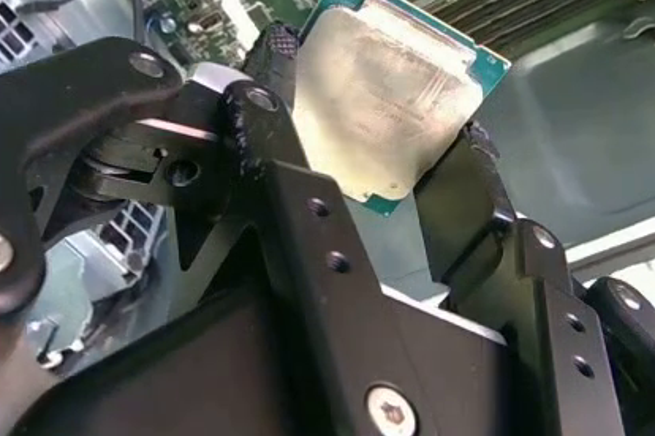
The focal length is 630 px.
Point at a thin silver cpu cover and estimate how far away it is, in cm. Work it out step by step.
Position in the image: (391, 81)
Edge pixels: (301, 52), (452, 143)
Size in the image = √((452 - 301)² + (143 - 52)²) = 176 px
Actual size ≈ 4.1 cm
Distance = focal length · actual size / size in the image = 630 · 4.1 / 176 = 14.7 cm
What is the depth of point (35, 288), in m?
0.06
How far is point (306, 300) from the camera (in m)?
0.07
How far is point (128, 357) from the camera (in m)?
0.06
